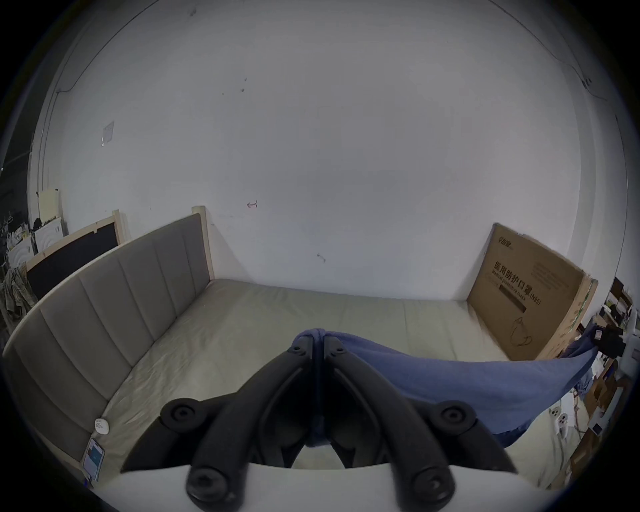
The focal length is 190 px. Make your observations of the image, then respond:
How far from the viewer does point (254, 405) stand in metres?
0.049

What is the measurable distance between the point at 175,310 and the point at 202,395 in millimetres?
404

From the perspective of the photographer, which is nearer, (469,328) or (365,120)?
(365,120)

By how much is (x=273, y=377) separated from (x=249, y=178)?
0.849 meters

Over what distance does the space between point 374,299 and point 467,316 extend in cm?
54.2

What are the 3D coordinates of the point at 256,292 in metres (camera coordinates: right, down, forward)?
(-0.309, 0.170, 0.871)

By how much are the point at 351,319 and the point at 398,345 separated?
8.69 inches

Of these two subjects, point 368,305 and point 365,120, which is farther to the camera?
point 368,305

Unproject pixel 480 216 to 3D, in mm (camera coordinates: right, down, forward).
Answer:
(818, -209, 731)

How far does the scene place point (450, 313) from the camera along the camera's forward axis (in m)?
0.802

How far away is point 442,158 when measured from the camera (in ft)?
2.141

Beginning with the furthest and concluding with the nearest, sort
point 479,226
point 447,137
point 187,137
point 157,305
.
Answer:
point 479,226 > point 187,137 > point 447,137 > point 157,305

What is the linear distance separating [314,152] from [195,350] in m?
0.865

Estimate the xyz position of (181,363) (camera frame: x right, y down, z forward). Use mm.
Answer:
(-445, 341, 436)

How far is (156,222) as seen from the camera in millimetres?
857

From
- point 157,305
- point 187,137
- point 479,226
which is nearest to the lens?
point 157,305

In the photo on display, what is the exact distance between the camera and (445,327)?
709 millimetres

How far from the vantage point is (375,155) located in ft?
2.257

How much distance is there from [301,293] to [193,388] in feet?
2.043

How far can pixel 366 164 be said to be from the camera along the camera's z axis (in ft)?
2.315

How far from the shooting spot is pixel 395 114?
0.604 metres

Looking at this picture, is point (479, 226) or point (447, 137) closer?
point (447, 137)

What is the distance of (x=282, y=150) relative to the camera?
70.3 cm
